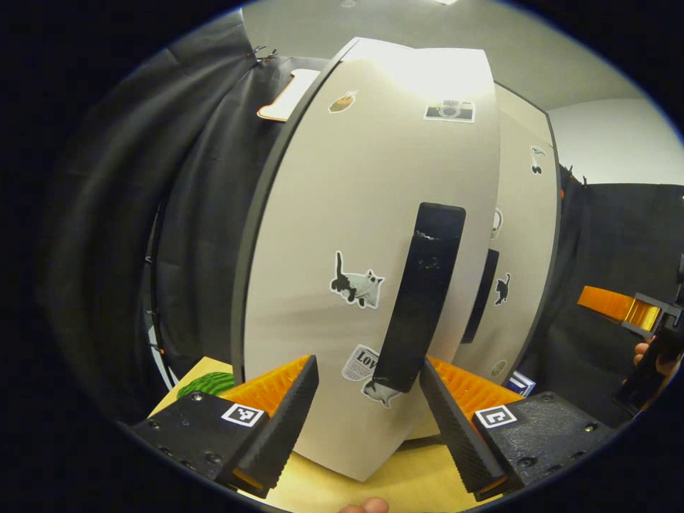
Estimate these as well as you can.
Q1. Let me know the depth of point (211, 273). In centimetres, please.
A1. 54.6 centimetres.

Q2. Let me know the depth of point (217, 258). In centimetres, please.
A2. 54.6 centimetres.

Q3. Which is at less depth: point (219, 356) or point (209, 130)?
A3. Point (209, 130).

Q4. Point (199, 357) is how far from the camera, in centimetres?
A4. 54.9 centimetres.

